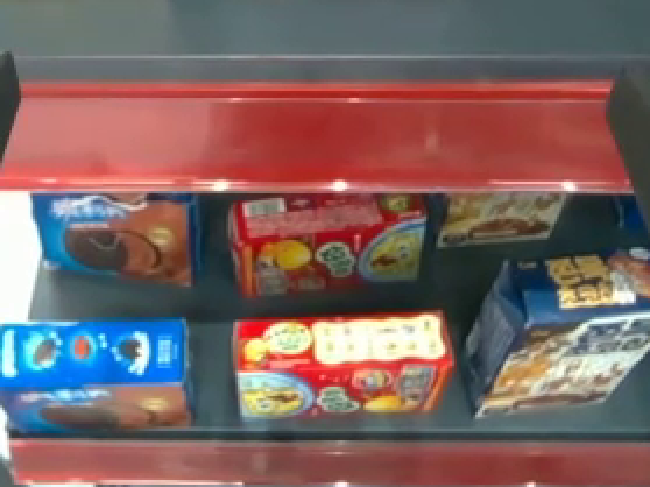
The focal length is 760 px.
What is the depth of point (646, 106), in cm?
11.2
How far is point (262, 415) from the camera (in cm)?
58.1
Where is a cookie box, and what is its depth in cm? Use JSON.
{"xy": [82, 376], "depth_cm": 53.3}
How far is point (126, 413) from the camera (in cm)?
55.7
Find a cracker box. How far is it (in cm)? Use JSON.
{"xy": [331, 364], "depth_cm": 53.5}
